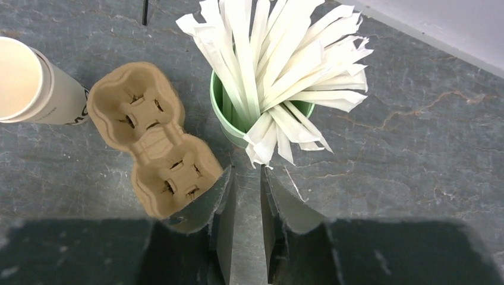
Looking at this frame, how far are the fingertips from the brown pulp cup carrier? Around 28 cm.
Quick check: fingertips to the green cup, along the approach axis, how far? Around 9 cm.
The green cup sits on which side of the fingers, left or right? Left.
